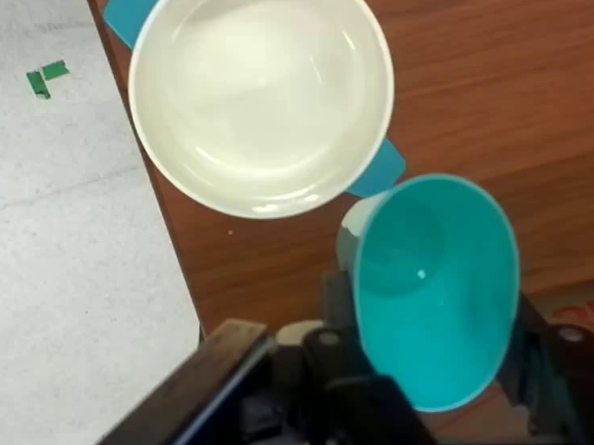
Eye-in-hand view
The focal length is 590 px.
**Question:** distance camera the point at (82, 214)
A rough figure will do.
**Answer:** Maybe 110 cm.

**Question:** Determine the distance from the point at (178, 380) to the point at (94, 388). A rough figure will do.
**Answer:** 121 cm

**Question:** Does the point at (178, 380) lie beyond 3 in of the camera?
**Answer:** yep

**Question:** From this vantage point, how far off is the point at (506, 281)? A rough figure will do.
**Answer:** It's roughly 14 cm from the lens.

